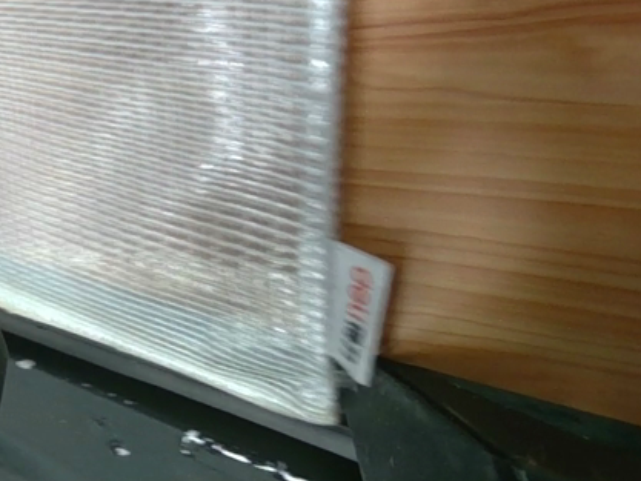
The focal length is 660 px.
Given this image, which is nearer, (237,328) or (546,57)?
(546,57)

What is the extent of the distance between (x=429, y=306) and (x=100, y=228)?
0.079 m

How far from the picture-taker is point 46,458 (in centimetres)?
22.2

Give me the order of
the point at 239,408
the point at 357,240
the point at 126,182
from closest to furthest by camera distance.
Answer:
1. the point at 357,240
2. the point at 126,182
3. the point at 239,408

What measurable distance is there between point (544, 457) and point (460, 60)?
5.2cm

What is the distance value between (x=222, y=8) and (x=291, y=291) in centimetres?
5.4

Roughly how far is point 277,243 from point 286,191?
1.2 cm

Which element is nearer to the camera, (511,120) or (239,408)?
(511,120)

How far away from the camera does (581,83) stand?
9.2cm

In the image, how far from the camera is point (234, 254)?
0.134 meters

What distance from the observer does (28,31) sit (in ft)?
0.441

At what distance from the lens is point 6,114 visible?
150 millimetres

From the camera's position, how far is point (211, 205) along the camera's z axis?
0.429 ft

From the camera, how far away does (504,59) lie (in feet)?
0.311

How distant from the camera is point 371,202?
0.114 metres

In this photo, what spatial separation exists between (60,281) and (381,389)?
0.306 feet

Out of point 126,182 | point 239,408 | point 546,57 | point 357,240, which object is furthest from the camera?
point 239,408

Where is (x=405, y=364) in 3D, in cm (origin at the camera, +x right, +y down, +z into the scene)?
(1.5, 2.3, 12.4)

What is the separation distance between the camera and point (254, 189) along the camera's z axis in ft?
0.407

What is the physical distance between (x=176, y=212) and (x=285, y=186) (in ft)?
0.095

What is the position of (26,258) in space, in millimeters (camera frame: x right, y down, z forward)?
(-82, 5, 174)

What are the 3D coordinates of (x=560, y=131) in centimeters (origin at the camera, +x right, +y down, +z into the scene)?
(3.0, -1.4, 9.6)
